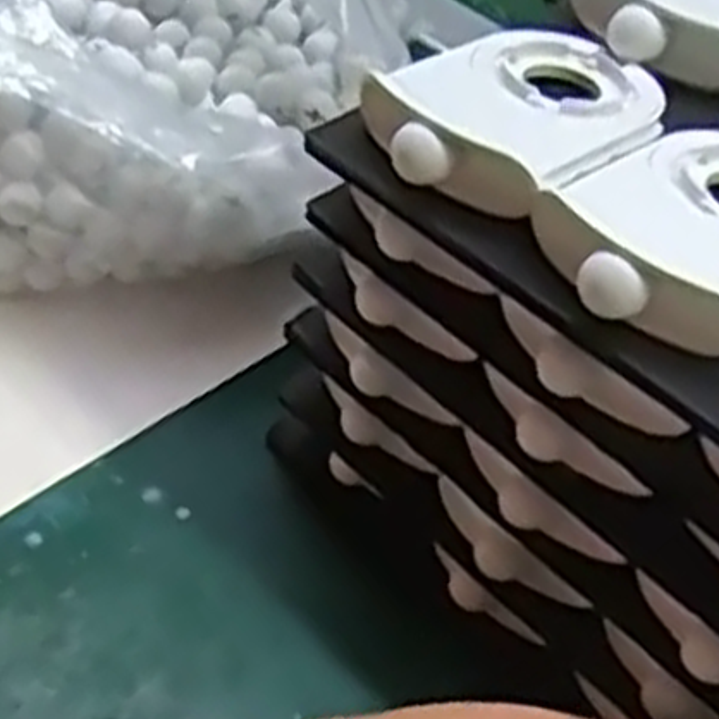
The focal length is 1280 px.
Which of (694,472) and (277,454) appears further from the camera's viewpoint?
(277,454)

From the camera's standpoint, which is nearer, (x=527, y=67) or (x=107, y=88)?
(x=527, y=67)

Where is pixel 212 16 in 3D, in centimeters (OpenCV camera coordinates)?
(-6.1, -14.1, 53.3)

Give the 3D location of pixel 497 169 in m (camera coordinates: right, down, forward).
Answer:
(0.033, -0.047, 0.328)

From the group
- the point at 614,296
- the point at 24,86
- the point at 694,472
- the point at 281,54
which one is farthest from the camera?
the point at 281,54

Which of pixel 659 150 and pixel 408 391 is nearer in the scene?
pixel 659 150

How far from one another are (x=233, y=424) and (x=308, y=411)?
0.120ft

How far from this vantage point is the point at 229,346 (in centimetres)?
47.4

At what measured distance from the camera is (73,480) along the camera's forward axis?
42.0 centimetres

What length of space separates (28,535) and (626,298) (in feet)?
0.680

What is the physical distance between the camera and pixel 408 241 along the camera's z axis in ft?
1.143

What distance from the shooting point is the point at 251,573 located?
1.323ft

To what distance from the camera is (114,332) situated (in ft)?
1.528

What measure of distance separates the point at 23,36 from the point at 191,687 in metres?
0.234

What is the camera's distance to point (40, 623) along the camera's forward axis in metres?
0.380

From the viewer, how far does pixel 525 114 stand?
348 millimetres

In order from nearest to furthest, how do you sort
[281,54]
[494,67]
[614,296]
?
[614,296] < [494,67] < [281,54]

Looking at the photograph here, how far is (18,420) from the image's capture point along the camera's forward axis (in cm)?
43.1

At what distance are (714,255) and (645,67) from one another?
87 millimetres

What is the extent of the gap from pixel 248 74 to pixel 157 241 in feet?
0.288

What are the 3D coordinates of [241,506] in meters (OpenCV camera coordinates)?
(-0.040, 0.049, 0.425)

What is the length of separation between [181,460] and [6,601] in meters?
0.081

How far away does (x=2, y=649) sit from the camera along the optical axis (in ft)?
1.221
